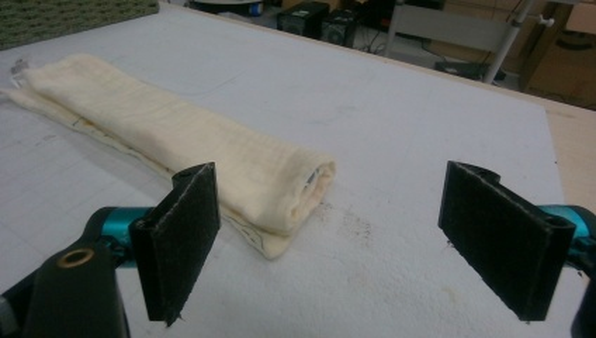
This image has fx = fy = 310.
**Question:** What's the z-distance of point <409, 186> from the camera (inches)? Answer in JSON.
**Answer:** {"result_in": 9.2}

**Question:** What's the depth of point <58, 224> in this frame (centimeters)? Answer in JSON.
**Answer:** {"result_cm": 18.4}

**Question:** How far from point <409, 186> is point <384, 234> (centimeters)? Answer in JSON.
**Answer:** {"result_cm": 5.5}

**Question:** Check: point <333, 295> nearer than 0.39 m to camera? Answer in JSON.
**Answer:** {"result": true}

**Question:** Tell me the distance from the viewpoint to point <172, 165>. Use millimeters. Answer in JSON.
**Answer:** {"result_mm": 204}

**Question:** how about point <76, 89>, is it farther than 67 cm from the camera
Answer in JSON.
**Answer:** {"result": false}

